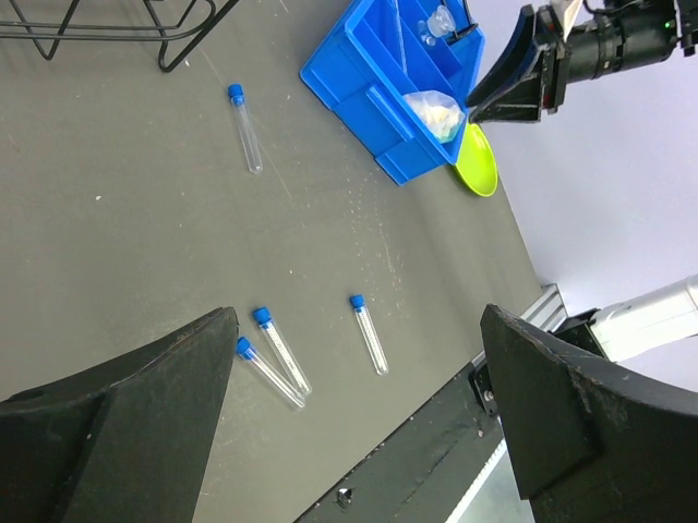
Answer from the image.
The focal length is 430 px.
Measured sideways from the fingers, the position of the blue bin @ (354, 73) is 4 mm left.
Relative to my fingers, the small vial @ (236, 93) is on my left.
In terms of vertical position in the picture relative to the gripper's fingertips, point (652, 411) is further down.
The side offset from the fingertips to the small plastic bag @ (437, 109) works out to 94 mm right.
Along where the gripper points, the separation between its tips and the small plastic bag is 384 mm.
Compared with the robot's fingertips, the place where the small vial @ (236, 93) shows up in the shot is higher.
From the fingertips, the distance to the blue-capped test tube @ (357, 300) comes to 294 mm.
